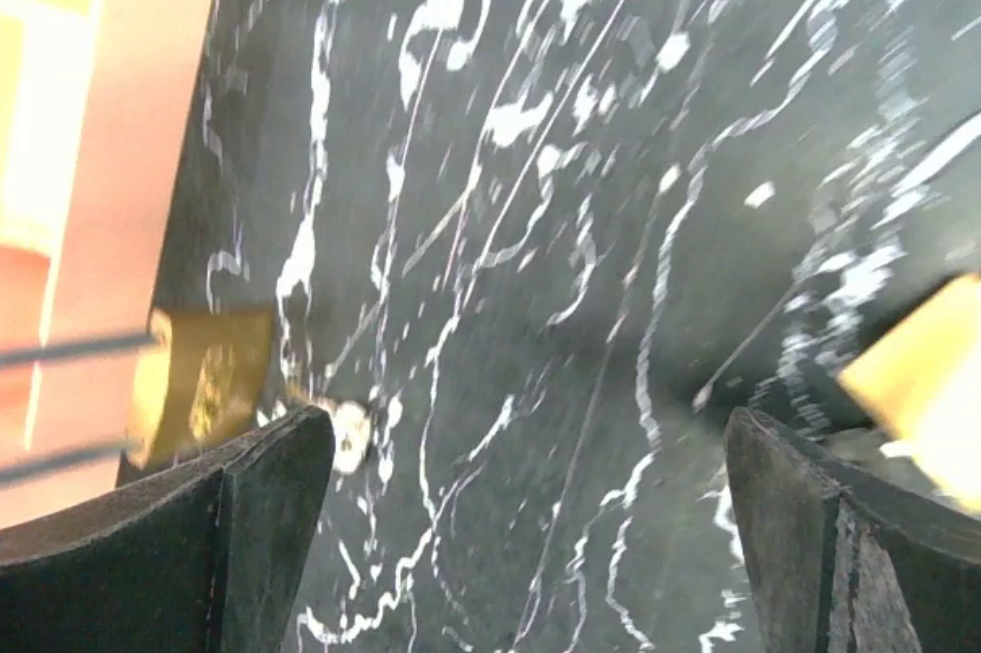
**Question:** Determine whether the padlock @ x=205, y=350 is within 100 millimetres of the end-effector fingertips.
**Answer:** no

